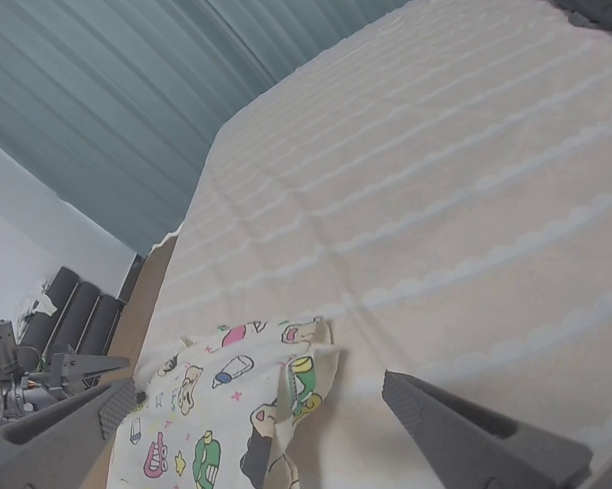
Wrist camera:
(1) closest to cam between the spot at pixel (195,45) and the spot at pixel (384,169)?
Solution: It's the spot at pixel (384,169).
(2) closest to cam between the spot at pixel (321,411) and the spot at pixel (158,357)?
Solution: It's the spot at pixel (321,411).
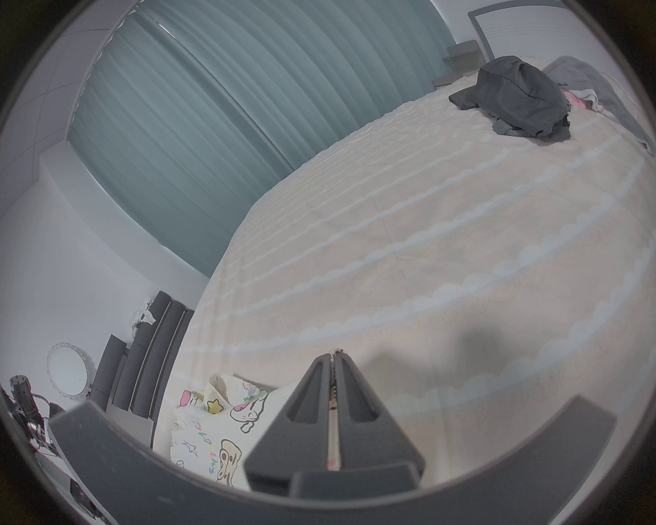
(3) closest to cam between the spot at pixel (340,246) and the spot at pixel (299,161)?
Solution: It's the spot at pixel (340,246).
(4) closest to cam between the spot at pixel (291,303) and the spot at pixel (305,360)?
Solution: It's the spot at pixel (305,360).
